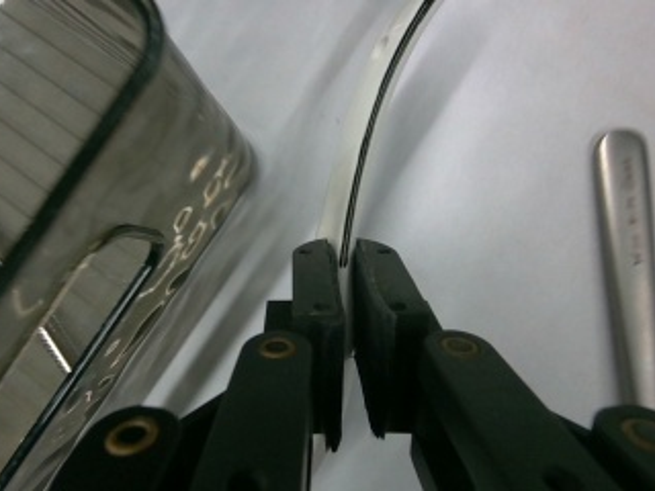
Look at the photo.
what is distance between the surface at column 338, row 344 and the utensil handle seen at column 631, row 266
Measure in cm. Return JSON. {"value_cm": 9.8}
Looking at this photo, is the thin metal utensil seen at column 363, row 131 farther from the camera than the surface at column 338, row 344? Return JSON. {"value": true}
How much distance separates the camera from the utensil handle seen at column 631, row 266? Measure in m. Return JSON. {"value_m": 0.128}
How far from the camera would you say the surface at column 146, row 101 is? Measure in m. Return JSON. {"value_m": 0.066}
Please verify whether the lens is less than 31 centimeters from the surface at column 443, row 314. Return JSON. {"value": true}
